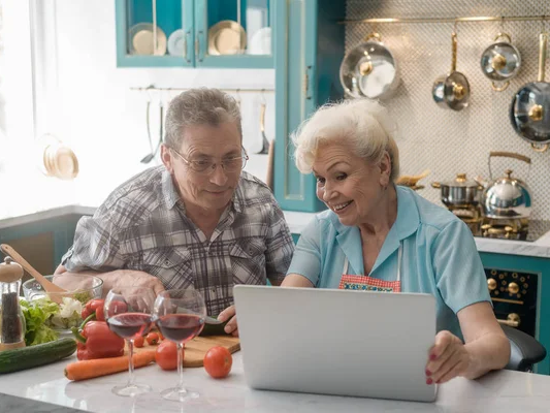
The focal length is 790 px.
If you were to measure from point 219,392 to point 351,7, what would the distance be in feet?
8.68

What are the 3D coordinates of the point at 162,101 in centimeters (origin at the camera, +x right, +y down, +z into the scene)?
(-62, -57, 435)

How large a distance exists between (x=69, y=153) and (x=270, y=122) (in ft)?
3.71

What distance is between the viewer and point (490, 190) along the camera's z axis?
334cm

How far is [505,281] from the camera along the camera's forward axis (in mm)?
3031

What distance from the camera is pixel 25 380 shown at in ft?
5.19

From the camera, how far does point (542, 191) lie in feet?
11.6

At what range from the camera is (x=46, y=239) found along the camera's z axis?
12.9 ft

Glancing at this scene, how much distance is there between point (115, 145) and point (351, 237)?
9.02 feet

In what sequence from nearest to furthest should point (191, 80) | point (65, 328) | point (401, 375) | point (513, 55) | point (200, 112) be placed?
1. point (401, 375)
2. point (65, 328)
3. point (200, 112)
4. point (513, 55)
5. point (191, 80)

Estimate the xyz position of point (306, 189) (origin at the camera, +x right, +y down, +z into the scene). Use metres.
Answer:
(0.15, -0.08, 3.62)

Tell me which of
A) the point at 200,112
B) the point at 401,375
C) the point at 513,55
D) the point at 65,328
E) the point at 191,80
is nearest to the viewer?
the point at 401,375

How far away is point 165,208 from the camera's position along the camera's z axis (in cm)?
234

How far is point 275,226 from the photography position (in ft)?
8.09

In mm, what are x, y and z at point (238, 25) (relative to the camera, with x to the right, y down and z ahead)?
(-172, -861, 3771)

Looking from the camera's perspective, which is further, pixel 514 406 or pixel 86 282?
pixel 86 282

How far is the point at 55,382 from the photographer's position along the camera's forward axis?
1.57 m

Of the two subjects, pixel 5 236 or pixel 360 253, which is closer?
pixel 360 253

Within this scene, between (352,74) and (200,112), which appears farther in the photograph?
(352,74)

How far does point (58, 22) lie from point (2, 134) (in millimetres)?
781

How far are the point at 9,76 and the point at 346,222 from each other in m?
3.08

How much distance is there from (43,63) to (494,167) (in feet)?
8.71

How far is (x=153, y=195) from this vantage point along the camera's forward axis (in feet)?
7.80
